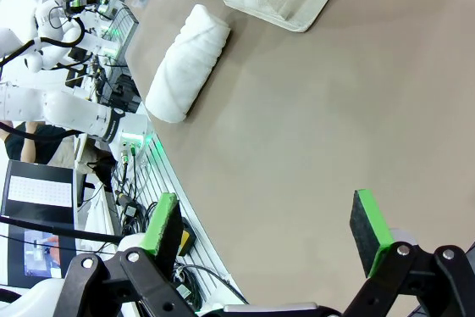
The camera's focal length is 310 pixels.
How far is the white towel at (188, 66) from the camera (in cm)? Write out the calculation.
True span: about 8.5 cm
Endpoints: (166, 53), (207, 77)
Span in the image = sqrt((207 - 166)^2 + (77 - 53)^2) = 48 px
Distance = focal length * true span / span in the image = 310 * 8.5 / 48 = 54.9 cm
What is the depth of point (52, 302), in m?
0.292
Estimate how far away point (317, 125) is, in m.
0.355
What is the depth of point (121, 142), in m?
0.989
